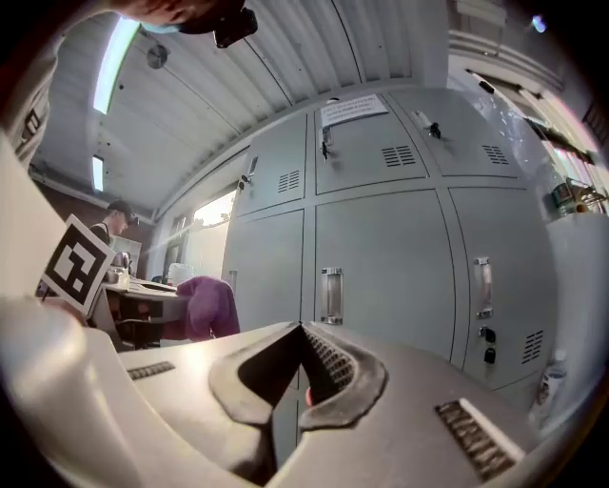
the surface at column 247, row 205 depth from viewpoint: 17.2 inches.
how much farther the surface at column 372, row 232 is than the surface at column 395, row 297: 1.7 inches.
measured depth of the surface at column 330, row 334: 3.5 inches.
nearest to cam (the surface at column 327, row 222|the surface at column 267, row 204): The surface at column 327, row 222.
sensor-to-surface at column 180, row 317 distance: 5.1 inches.
